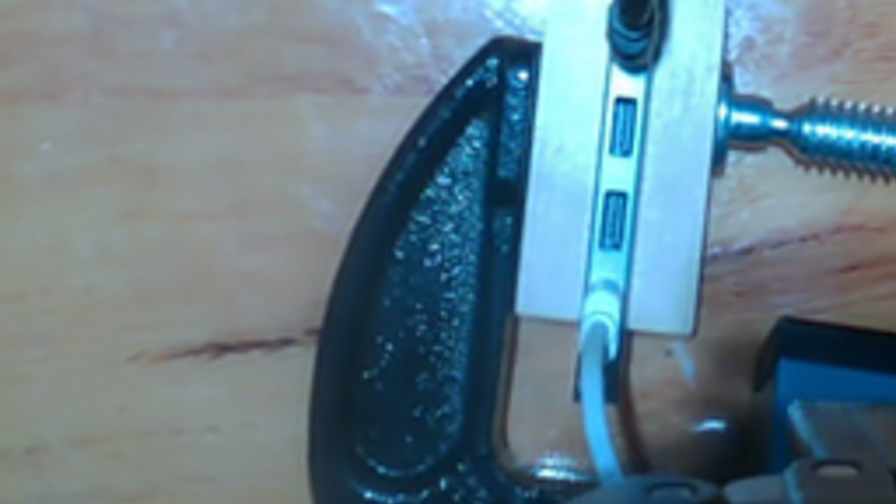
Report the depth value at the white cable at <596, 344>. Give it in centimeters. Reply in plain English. 32.9 centimeters.
